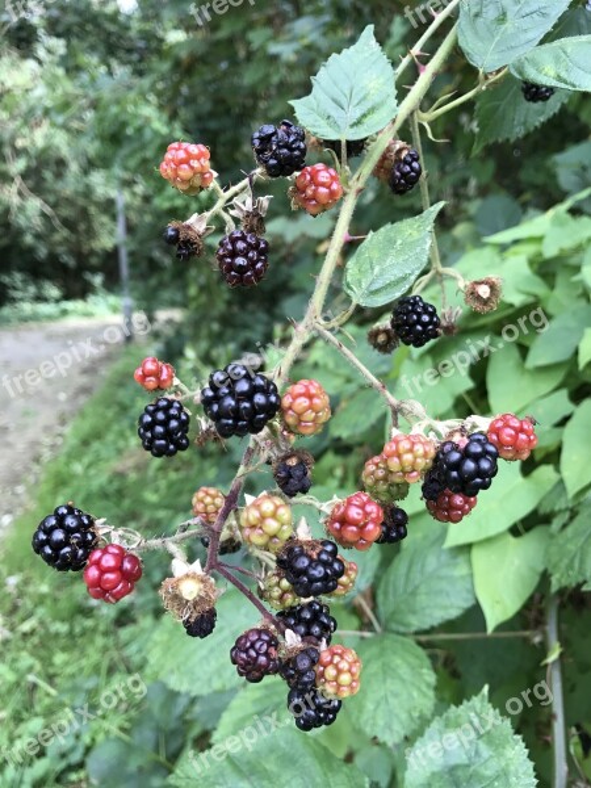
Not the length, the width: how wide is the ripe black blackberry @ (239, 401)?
0.020 m
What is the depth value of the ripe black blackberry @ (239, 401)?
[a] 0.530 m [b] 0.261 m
b
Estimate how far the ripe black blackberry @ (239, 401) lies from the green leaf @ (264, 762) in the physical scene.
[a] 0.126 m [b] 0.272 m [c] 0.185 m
c
